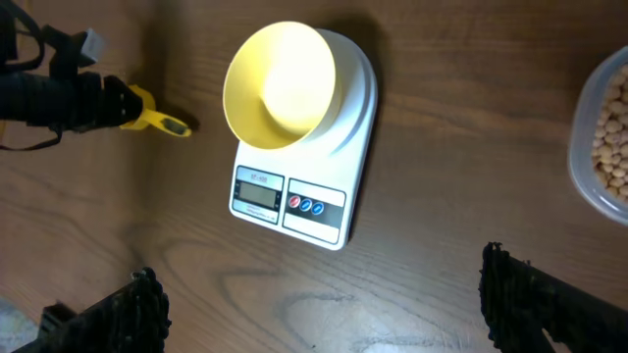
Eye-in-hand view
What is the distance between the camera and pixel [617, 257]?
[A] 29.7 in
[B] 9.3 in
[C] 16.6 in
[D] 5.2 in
B
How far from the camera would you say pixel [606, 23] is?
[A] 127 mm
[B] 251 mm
B
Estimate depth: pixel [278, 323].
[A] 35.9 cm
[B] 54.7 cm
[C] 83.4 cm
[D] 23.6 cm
A
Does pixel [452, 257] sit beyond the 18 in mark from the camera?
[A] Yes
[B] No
B
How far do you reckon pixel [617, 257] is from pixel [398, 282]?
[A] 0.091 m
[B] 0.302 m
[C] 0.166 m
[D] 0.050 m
C
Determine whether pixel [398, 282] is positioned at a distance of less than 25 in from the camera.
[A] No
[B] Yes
B
